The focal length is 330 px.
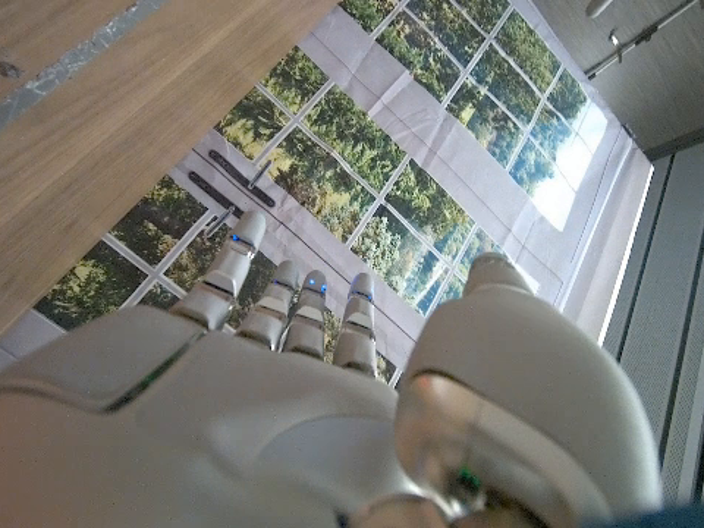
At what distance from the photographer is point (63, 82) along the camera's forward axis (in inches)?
9.61

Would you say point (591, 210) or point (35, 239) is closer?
point (35, 239)

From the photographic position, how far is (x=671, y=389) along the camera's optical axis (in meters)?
1.060

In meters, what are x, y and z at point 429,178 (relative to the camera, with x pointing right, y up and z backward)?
(0.157, 0.160, -0.667)

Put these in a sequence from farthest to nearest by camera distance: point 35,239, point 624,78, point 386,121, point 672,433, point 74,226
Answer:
point 624,78 > point 672,433 > point 386,121 > point 74,226 > point 35,239

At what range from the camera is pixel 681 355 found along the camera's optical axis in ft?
3.623

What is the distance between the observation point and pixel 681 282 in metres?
1.250

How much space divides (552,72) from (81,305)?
1112 millimetres

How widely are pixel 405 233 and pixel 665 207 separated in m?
1.632

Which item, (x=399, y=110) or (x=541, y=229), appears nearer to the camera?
(x=399, y=110)

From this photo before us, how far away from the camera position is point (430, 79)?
2.376ft

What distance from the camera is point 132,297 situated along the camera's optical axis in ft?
1.476

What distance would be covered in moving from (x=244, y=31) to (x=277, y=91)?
0.544ft

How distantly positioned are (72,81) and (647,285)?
179.1 cm

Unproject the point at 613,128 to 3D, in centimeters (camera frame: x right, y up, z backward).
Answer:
(73.4, 35.0, -92.2)

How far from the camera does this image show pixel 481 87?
77.4cm

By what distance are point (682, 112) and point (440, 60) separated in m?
1.778

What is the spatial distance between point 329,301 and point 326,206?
154 mm

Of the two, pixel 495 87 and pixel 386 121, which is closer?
pixel 386 121

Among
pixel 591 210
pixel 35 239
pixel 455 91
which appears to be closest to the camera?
pixel 35 239

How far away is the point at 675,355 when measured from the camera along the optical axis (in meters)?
1.112

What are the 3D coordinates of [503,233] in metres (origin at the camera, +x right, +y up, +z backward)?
(0.331, 0.060, -0.712)

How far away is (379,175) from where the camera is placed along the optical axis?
2.053 ft
